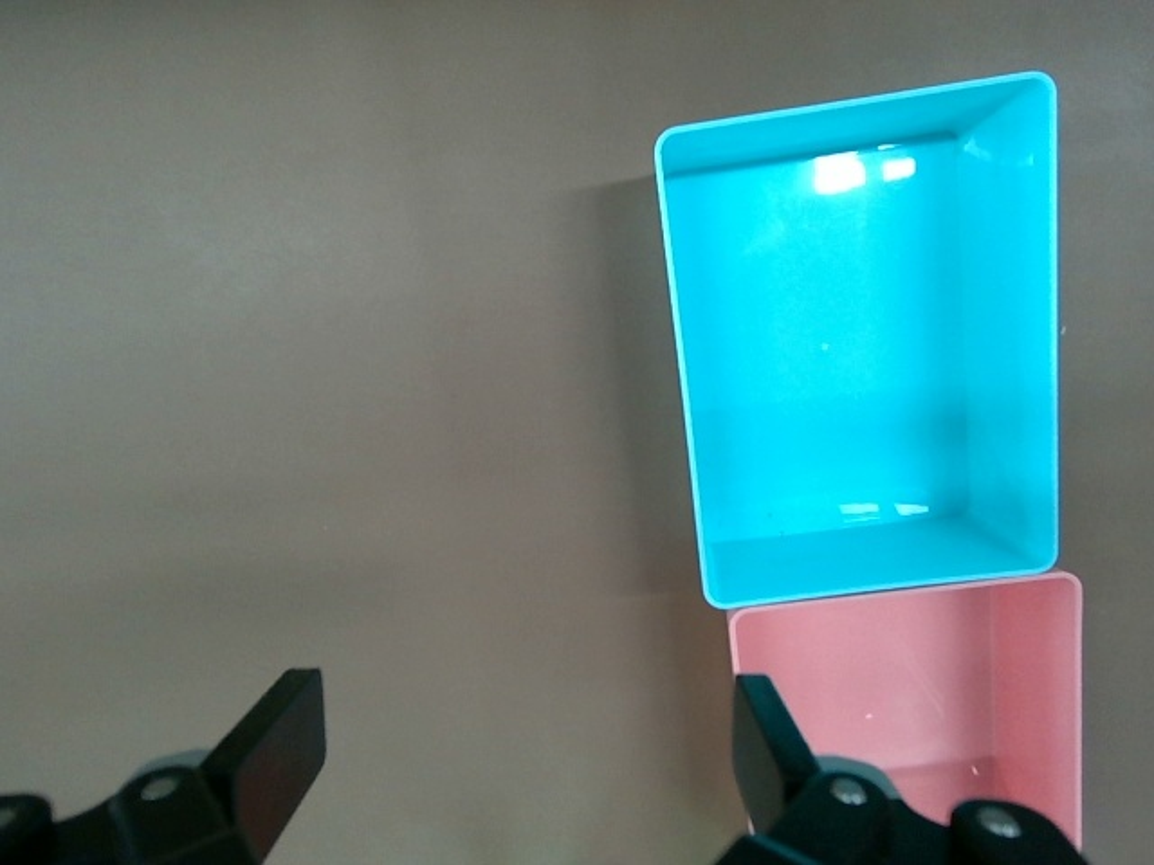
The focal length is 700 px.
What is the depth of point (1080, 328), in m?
0.529
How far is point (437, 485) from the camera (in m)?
0.579
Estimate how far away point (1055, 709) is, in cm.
52.2
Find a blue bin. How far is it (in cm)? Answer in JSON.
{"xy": [862, 244], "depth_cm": 52.6}
